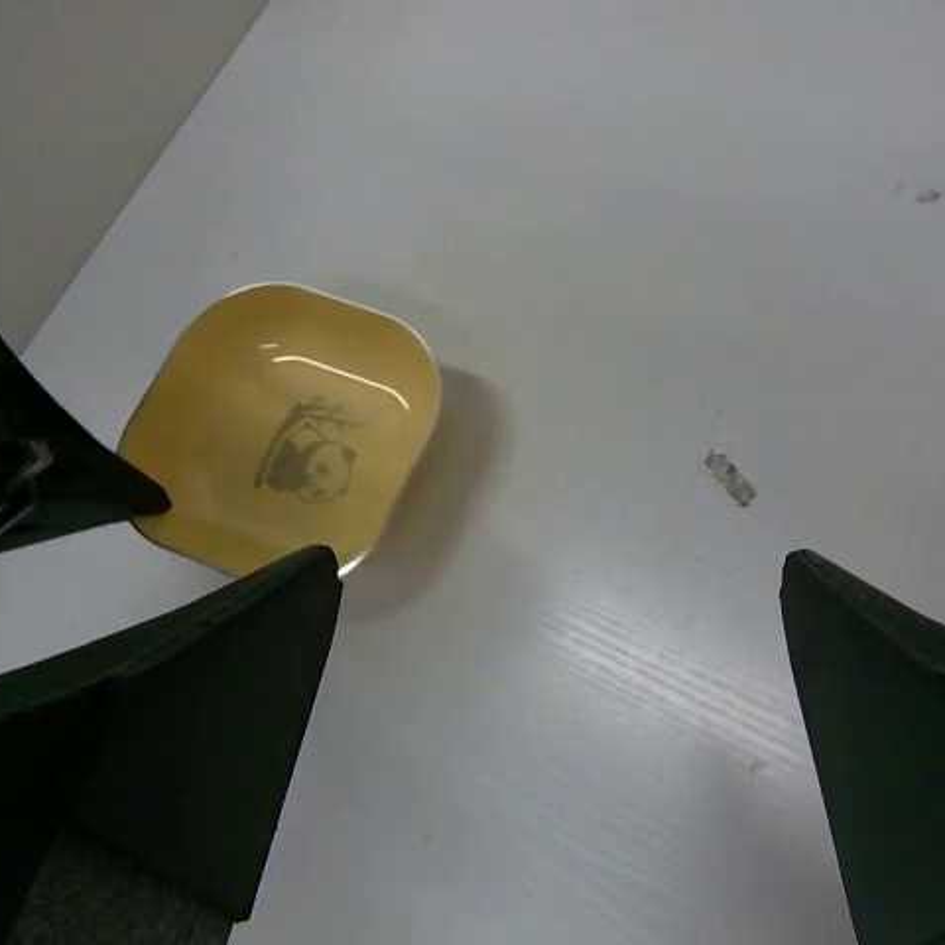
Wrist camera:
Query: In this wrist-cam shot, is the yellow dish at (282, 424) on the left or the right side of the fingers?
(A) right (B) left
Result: (B) left
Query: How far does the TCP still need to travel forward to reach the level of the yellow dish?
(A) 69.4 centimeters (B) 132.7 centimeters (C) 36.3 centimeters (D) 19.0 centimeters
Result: (D) 19.0 centimeters
